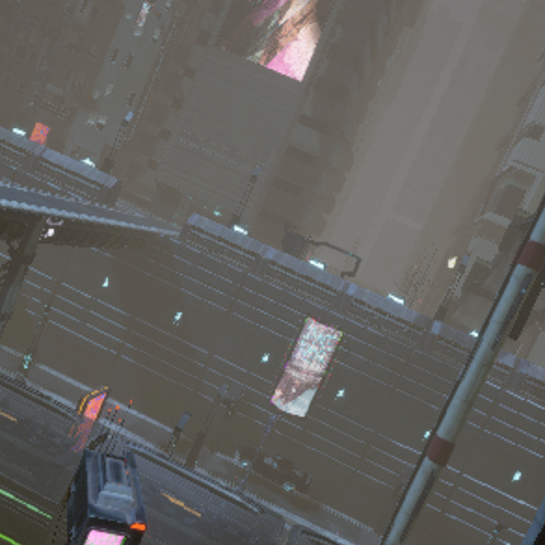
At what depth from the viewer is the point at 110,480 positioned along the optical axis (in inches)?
466

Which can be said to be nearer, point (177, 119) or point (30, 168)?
point (30, 168)

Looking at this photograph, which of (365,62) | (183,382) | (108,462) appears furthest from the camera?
(365,62)

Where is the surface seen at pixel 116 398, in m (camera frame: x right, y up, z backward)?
(-10.96, -8.98, -41.72)

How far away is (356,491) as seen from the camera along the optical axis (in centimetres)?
3873

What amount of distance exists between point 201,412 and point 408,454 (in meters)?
14.0

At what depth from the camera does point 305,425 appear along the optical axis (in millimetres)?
39070

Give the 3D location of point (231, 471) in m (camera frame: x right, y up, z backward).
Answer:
(-2.62, -12.91, -38.00)

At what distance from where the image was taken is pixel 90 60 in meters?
58.2

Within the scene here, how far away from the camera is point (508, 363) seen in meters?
37.5

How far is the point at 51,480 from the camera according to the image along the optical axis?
24112mm

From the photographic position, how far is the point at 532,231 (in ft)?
81.8

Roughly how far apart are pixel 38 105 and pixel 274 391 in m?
34.7

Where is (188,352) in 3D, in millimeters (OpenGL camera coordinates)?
(-5674, -5531, -40406)

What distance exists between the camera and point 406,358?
37962 mm

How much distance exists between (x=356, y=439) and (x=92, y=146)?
35435mm

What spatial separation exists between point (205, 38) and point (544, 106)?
1250 inches

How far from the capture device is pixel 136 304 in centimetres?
4127

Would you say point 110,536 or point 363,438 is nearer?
point 110,536

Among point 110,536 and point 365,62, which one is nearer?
point 110,536

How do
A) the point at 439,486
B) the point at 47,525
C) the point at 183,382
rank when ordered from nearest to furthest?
1. the point at 47,525
2. the point at 439,486
3. the point at 183,382

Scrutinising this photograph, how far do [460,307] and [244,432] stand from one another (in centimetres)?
1893

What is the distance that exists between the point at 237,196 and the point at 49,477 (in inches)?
1216
